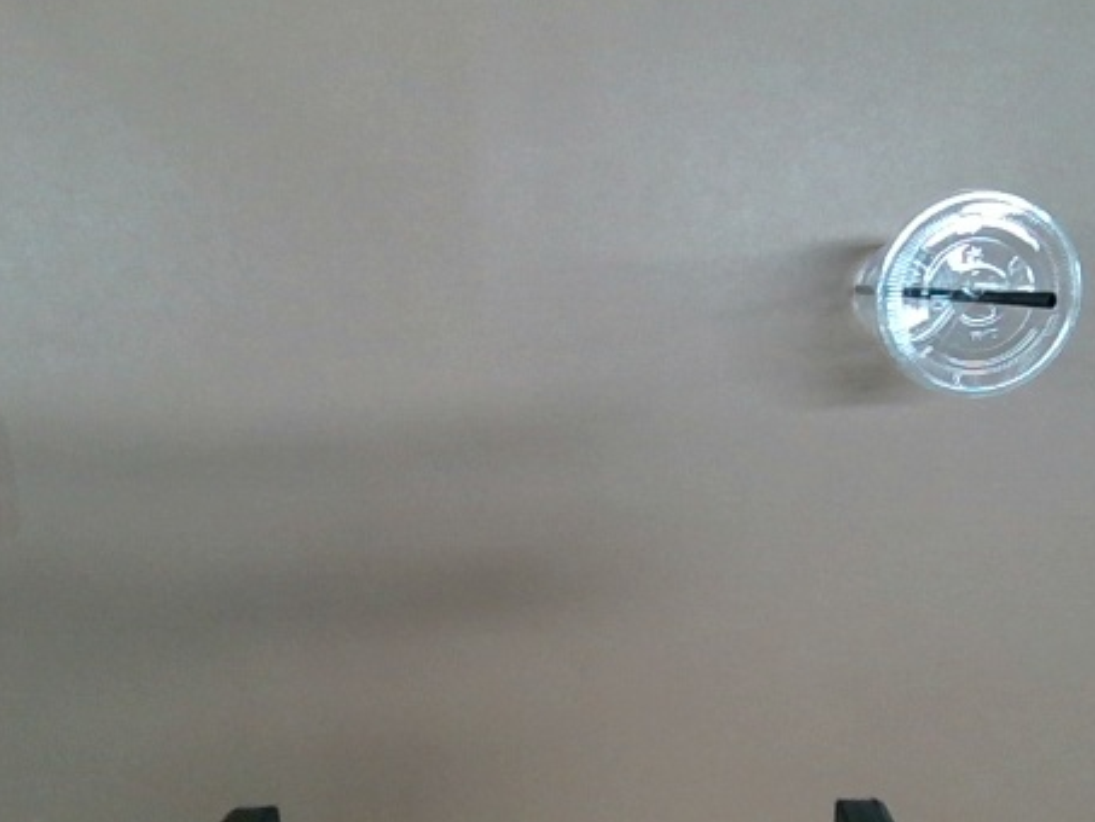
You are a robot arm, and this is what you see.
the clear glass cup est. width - 9.7 cm
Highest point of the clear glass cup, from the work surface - 16.7 cm
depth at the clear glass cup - 44.9 cm
